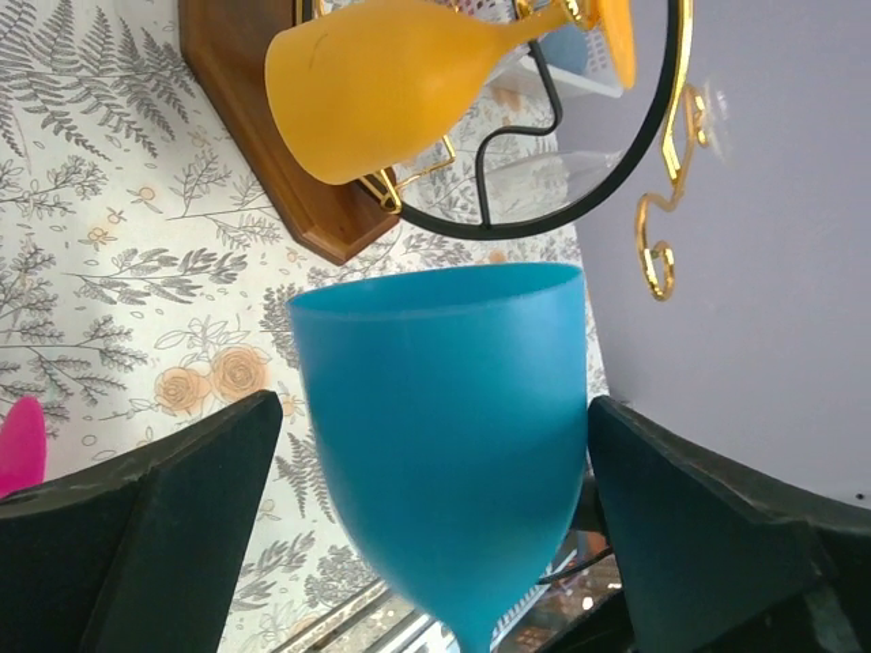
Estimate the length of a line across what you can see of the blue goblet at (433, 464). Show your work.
Physical size ≈ 6.8 cm
Edge pixels: (325, 479), (586, 444)
Apparent size = sqrt((586 - 325)^2 + (479 - 444)^2) = 263 px
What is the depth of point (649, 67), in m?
0.774
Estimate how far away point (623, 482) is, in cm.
11.3
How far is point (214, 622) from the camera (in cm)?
10.4
